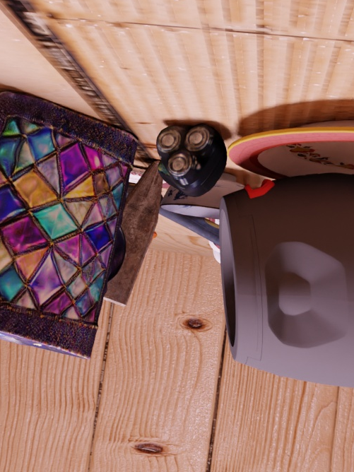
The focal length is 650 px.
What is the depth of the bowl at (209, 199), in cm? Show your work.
Endpoints: (161, 208), (244, 187)
Real span ≈ 9.7 cm
Span in the image = √((244 - 161)² + (208 - 187)²) = 86 px
Distance from the camera = focal length · real span / span in the image = 650 · 9.7 / 86 = 73.3 cm
